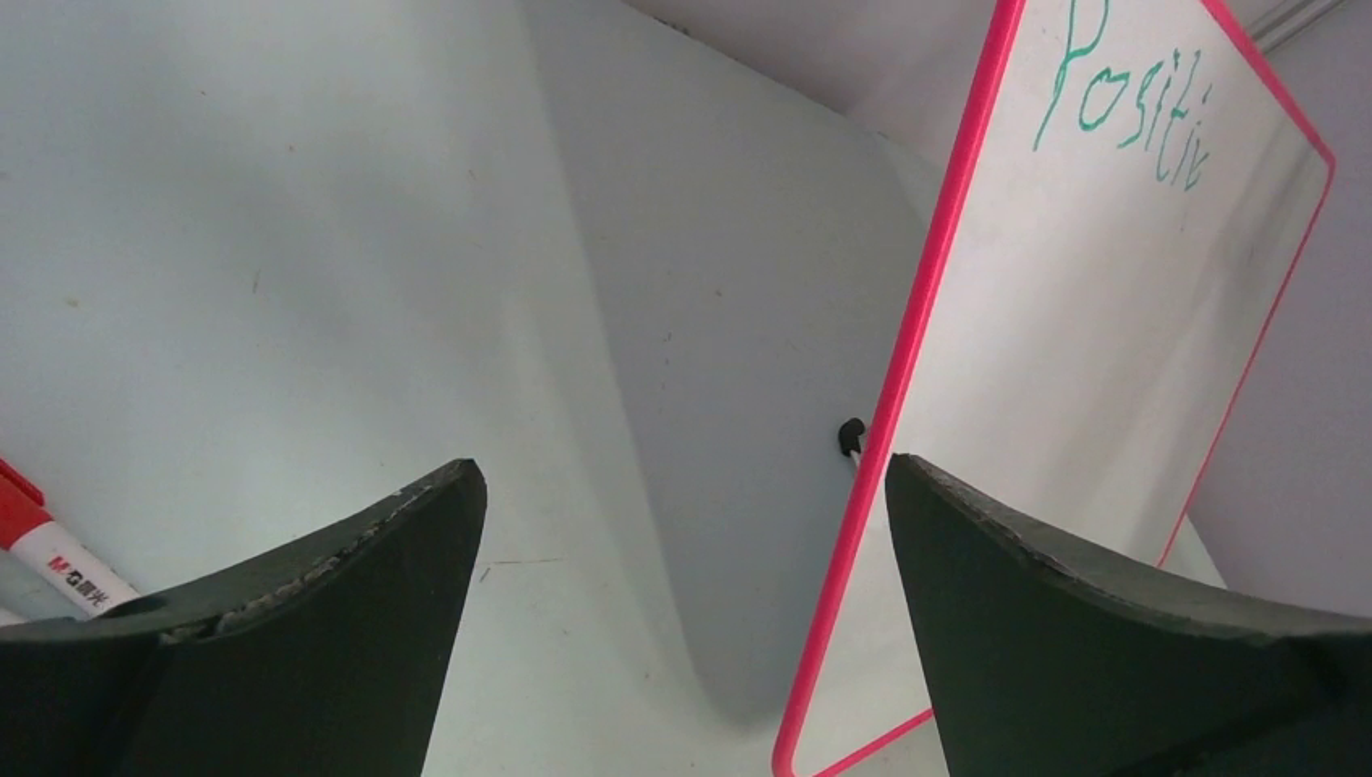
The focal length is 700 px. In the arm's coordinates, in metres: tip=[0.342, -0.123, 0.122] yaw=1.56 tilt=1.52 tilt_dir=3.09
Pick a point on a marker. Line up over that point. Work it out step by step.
Marker: at (41, 543)
Where the gripper would land: (478, 625)
Offset right in the image: about -0.113 m
Offset up in the image: about -0.004 m
Image right, in the arm's axes = (cos(yaw), sin(yaw)) = (cos(1.56), sin(1.56)) = (0.011, 1.000)
Image up, in the arm's axes = (-sin(yaw), cos(yaw)) = (-1.000, 0.011)
Move = offset right * image right + offset up * image up = -0.113 * (0.011, 1.000) + (-0.004) * (-1.000, 0.011) = (0.003, -0.113) m
New position = tip + move = (0.342, -0.123) + (0.003, -0.113) = (0.345, -0.236) m
Distance to move = sqrt(0.003^2 + (-0.113)^2) = 0.113 m
Lined up before moving (within 0.02 m)? 0.113 >= 0.02, so no
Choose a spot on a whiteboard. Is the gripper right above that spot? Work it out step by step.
Whiteboard: at (1141, 169)
Where the gripper would land: (478, 625)
Offset right in the image: about 0.149 m
Offset up in the image: about 0.139 m
Image right, in the arm's axes = (cos(yaw), sin(yaw)) = (cos(1.56), sin(1.56)) = (0.011, 1.000)
Image up, in the arm's axes = (-sin(yaw), cos(yaw)) = (-1.000, 0.011)
Move = offset right * image right + offset up * image up = 0.149 * (0.011, 1.000) + 0.139 * (-1.000, 0.011) = (-0.137, 0.151) m
New position = tip + move = (0.342, -0.123) + (-0.137, 0.151) = (0.205, 0.028) m
Distance to move = sqrt((-0.137)^2 + 0.151^2) = 0.204 m
Lined up (within 0.02 m)? 0.204 >= 0.02, so no
